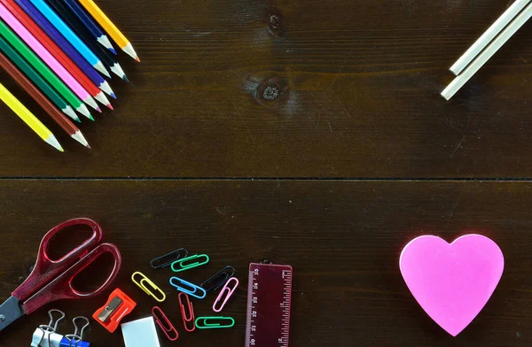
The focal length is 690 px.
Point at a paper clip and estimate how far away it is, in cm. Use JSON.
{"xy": [183, 312], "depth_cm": 48.6}
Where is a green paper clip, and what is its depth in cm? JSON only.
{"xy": [215, 323], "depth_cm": 48.7}
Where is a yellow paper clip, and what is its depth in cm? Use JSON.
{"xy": [150, 284], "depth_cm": 48.6}
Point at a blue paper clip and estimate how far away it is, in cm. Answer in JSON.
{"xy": [191, 290], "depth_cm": 48.7}
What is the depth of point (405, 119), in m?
0.478
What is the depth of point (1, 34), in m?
0.459
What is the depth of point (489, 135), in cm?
47.7
